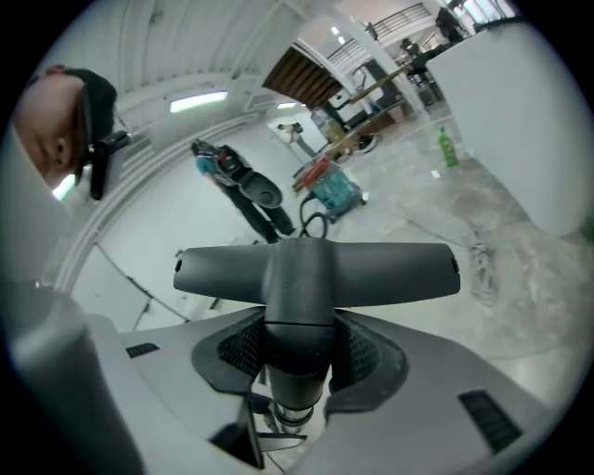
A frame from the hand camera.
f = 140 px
In the real scene, the spot at pixel column 177, row 235 and the spot at pixel column 395, row 312 are separated by 3.08 meters, point to point.
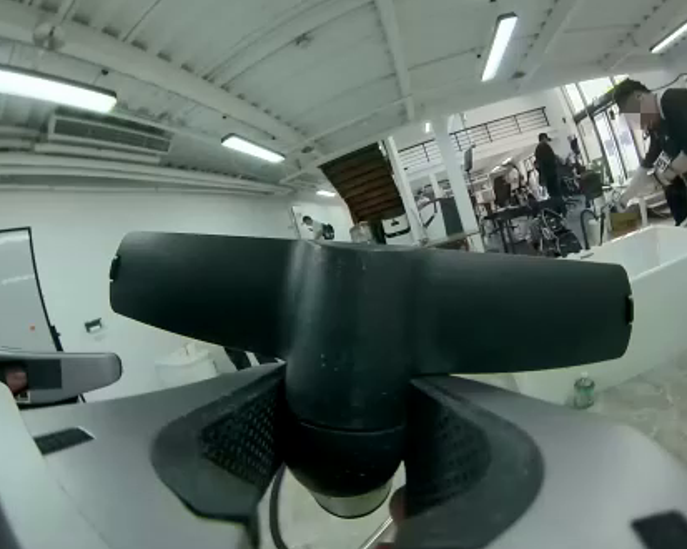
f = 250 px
In the real scene, the spot at pixel column 273, row 89 and the spot at pixel column 230, row 60 are separated by 0.64 meters, point to point.
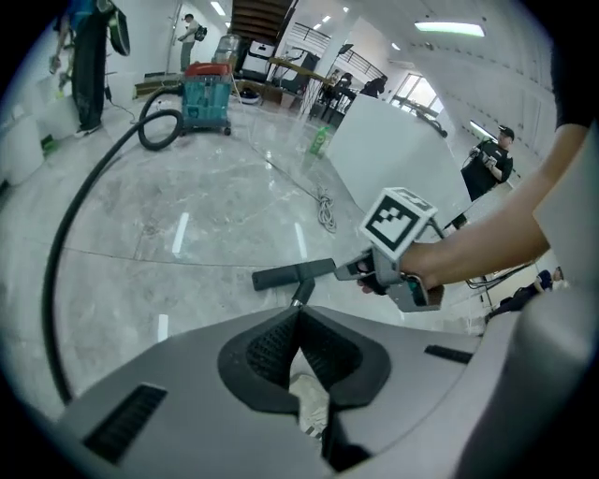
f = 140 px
In the real scene, the spot at pixel column 364, row 192 and the spot at pixel column 327, row 298 are separated by 0.66 meters, point to point.
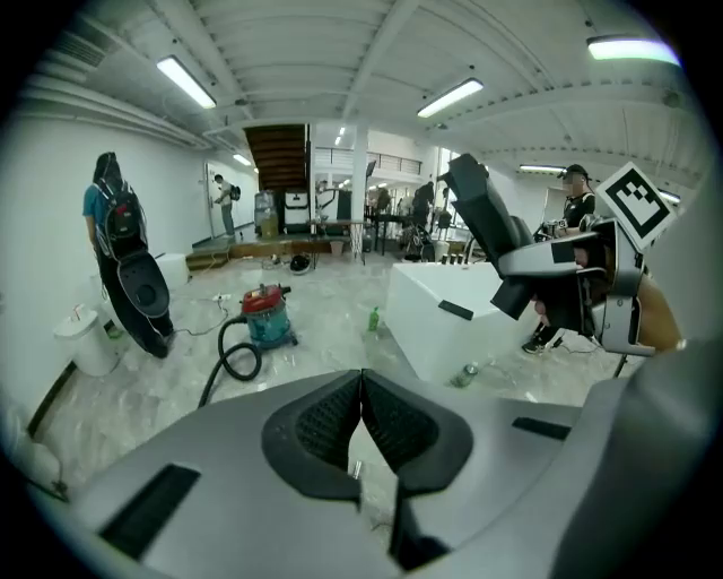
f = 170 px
In the real scene, the spot at pixel column 226, row 266 and the spot at pixel column 316, row 253 are separated by 1.72 meters, point to point.
